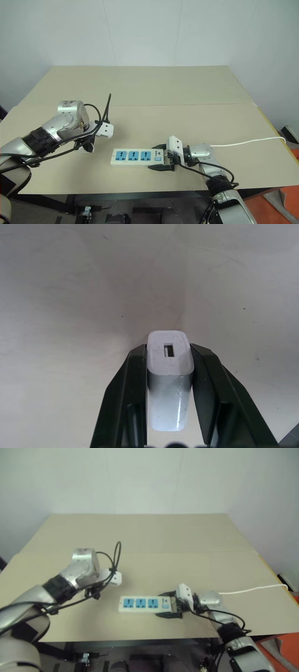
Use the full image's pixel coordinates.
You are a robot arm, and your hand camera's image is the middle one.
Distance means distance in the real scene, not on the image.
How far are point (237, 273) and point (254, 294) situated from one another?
1.7cm

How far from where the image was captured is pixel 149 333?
100 millimetres

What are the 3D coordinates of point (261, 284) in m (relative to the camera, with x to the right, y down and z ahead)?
(0.058, -0.027, 0.094)

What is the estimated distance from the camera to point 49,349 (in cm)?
11.3

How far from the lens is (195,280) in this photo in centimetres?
9.3

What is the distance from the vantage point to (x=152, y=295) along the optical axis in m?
0.096

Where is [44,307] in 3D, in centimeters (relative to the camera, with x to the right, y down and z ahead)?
(-5.6, -1.5, 9.7)

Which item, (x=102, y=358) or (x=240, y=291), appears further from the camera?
(x=102, y=358)

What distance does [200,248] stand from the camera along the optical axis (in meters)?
0.085

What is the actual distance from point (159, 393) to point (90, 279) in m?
0.065

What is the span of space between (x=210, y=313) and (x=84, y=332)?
2.82 inches

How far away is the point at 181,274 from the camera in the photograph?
0.091 m

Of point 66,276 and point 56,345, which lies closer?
point 66,276

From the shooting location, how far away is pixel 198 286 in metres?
0.094

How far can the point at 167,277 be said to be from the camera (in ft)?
0.299

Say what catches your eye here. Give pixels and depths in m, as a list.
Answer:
- white charger [171,377]: 0.084 m

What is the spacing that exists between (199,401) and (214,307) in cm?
5.0
